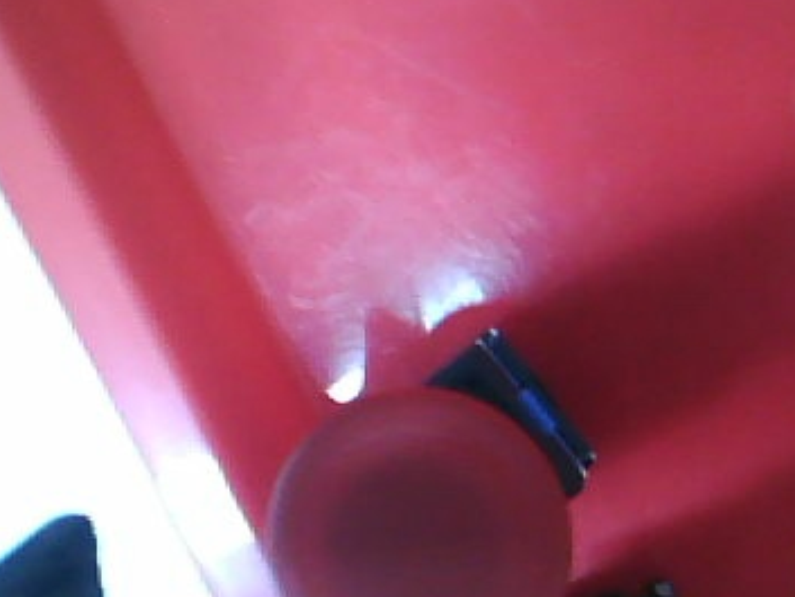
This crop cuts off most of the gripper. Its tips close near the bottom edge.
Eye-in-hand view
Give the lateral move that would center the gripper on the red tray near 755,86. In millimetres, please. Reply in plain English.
Centering the tool tip on the red tray near 755,86 calls for a sideways translation of 51 millimeters to the right.

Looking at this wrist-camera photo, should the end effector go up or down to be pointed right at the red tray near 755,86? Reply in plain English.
In image space, the end effector points at the red tray near 755,86 after moving up.

